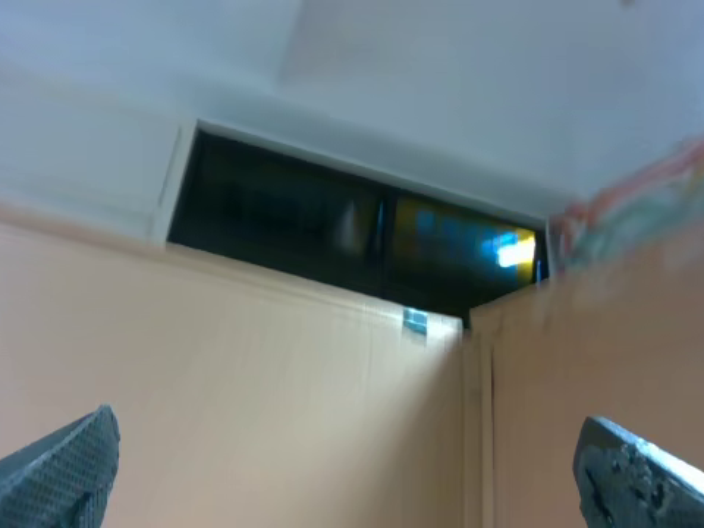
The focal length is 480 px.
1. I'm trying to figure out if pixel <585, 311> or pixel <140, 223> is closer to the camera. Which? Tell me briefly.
In the depth comparison of pixel <585, 311> and pixel <140, 223>, the closer one is pixel <585, 311>.
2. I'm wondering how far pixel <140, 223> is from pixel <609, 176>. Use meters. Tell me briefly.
A string stretched from pixel <609, 176> to pixel <140, 223> would measure 2.58 metres.
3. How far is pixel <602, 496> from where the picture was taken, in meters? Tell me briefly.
In camera coordinates, pixel <602, 496> has a depth of 0.09 metres.
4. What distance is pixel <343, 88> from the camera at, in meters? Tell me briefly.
The camera sees pixel <343, 88> at a depth of 2.26 metres.
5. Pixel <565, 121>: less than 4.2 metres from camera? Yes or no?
yes
